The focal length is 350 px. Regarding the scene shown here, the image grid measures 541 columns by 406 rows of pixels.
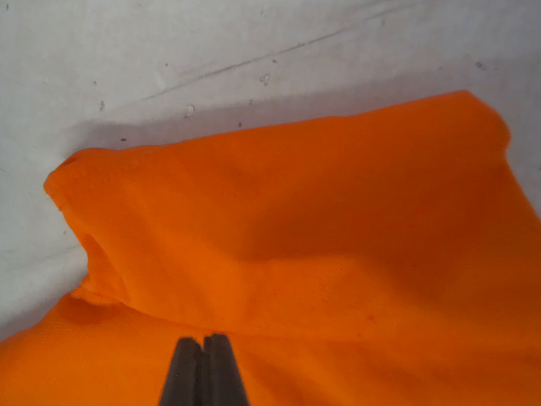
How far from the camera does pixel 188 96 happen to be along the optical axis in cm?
13.9

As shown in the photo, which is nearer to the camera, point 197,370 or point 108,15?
point 197,370

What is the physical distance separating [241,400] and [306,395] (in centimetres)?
7.9

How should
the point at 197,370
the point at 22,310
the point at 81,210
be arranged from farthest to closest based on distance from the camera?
the point at 22,310 > the point at 81,210 > the point at 197,370

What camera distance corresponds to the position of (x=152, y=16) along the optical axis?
0.134m

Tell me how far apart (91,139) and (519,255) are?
16.3cm

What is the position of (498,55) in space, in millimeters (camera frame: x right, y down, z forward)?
(74, -47, 130)

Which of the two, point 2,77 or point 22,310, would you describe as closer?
point 2,77

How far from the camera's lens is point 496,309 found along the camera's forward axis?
0.131 m

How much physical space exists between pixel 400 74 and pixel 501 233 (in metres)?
0.058

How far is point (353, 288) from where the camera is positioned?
0.132 m

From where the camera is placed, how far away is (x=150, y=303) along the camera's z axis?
0.444ft

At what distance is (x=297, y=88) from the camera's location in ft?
0.444

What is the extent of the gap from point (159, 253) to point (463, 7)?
0.437 ft

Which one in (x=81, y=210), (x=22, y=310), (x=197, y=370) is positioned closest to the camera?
(x=197, y=370)

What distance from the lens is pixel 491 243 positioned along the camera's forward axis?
131 millimetres

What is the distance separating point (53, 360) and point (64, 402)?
0.067ft

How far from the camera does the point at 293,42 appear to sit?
0.434ft

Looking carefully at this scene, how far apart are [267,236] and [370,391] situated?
0.206 ft

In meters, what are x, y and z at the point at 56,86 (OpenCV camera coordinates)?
(-0.099, -0.050, 0.142)

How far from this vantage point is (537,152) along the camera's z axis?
13.5 cm

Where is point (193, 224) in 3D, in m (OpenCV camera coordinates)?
(-0.029, 0.007, 0.129)
